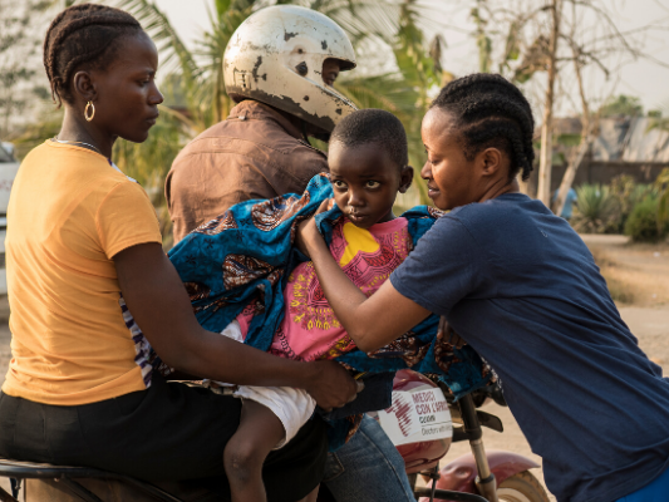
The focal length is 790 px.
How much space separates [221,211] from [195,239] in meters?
0.55

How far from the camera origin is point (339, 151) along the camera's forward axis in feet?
6.80

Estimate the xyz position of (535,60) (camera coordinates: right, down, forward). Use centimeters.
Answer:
(284, -269, 1113)

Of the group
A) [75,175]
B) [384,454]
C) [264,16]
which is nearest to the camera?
[75,175]

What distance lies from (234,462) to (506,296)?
75cm

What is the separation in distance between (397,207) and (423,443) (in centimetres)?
796

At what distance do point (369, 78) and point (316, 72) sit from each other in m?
8.02

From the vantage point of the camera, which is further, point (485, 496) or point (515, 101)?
point (485, 496)

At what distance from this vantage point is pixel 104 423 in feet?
5.82

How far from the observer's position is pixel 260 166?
2561mm

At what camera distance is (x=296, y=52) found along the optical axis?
9.10 feet

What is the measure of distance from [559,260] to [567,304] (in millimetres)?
105

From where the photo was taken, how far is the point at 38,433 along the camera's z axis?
1790 millimetres

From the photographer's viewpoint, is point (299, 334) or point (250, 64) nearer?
point (299, 334)

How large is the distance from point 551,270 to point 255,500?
890 millimetres

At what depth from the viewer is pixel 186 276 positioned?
206 centimetres

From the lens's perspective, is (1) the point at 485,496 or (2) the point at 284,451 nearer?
(2) the point at 284,451

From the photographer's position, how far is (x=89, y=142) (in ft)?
6.25

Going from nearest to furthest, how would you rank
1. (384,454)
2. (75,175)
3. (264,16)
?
(75,175), (384,454), (264,16)

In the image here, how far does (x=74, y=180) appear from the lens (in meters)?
1.75

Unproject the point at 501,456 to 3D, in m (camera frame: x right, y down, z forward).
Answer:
(0.69, 0.85, 3.26)

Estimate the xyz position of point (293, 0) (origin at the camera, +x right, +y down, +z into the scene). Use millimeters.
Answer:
(-565, -3420, 10828)

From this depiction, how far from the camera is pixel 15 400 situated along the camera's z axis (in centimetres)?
184
